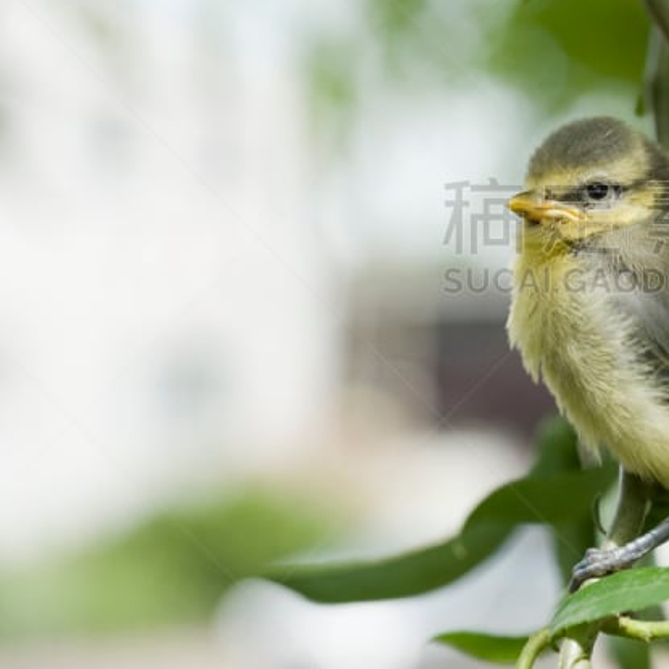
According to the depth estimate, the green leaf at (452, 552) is 30.7 centimeters from the camera.
